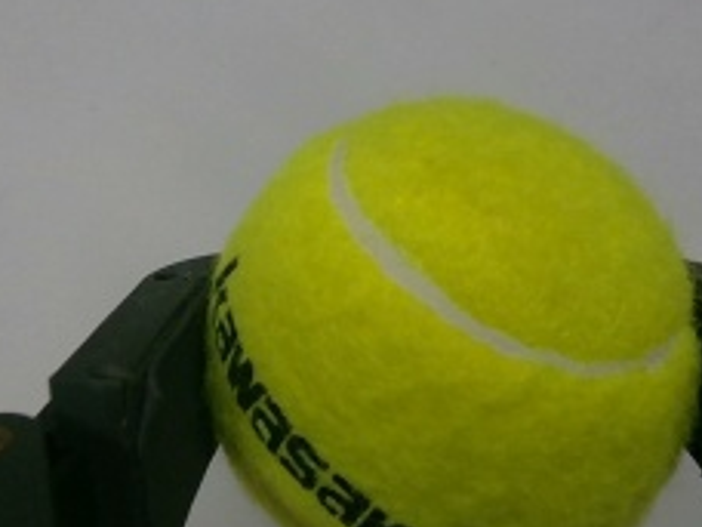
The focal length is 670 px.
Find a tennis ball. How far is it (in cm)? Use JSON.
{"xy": [454, 362], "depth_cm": 6.7}
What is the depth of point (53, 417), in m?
0.067
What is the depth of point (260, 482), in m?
0.079
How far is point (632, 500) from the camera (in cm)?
7.3
